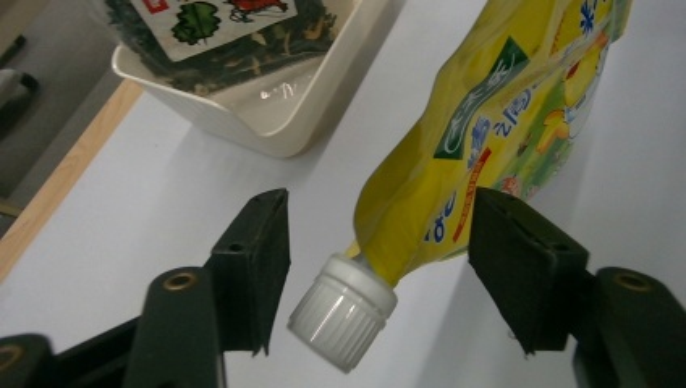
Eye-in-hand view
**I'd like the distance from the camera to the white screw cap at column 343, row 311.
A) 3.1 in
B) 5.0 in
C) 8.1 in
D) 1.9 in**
A

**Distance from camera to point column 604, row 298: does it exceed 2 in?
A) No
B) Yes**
B

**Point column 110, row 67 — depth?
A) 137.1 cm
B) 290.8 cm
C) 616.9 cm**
A

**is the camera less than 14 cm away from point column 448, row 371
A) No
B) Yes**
A

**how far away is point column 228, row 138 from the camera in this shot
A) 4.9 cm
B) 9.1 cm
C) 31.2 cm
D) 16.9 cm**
C

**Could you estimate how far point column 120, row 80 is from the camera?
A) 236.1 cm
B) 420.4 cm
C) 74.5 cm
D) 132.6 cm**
D

